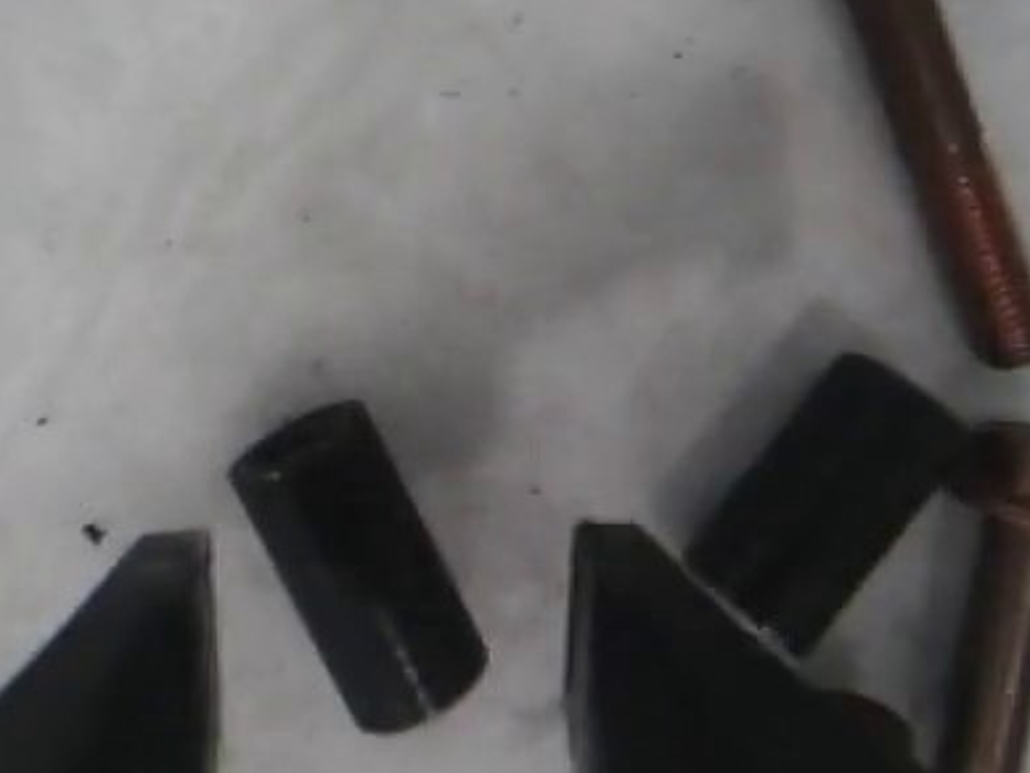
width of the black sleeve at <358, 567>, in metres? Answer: around 0.016 metres
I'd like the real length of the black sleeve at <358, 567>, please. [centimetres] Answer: around 3.4 centimetres
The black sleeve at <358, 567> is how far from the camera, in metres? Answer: around 0.134 metres
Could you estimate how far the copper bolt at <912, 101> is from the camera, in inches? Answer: around 5.7 inches
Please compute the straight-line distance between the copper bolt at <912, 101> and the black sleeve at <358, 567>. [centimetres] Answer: around 7.9 centimetres
